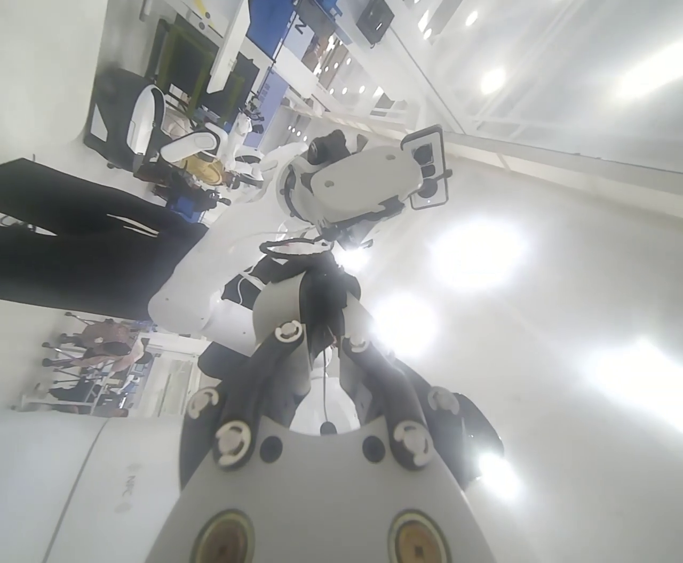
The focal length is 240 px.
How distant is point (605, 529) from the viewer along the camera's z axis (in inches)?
117.14

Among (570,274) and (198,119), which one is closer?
(198,119)

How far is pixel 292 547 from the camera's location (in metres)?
0.04

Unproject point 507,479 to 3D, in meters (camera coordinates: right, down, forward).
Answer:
(2.777, 3.098, 3.696)

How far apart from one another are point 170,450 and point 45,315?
369.5 centimetres

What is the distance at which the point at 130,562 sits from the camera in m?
0.19

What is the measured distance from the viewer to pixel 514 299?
4.29m

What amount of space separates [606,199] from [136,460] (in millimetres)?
6056

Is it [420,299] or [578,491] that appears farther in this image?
[420,299]

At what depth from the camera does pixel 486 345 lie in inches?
171.82

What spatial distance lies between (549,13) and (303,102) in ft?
16.18

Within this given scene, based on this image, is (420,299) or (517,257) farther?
(420,299)

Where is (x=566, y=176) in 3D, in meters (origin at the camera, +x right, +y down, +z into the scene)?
(4.034, -1.755, 4.033)

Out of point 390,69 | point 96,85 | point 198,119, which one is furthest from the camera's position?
point 390,69

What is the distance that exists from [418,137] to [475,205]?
6.08m

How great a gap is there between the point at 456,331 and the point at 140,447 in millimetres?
5339

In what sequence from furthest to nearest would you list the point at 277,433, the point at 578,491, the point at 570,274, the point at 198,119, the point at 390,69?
1. the point at 390,69
2. the point at 570,274
3. the point at 578,491
4. the point at 198,119
5. the point at 277,433

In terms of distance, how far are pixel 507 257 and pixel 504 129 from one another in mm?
2612

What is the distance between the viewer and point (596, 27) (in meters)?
3.80

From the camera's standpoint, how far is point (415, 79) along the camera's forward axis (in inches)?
208.82

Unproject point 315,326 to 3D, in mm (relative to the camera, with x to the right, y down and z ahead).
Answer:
(-7, 24, 120)

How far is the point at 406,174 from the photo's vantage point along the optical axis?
128mm

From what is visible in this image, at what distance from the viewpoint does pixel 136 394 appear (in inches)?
160.89
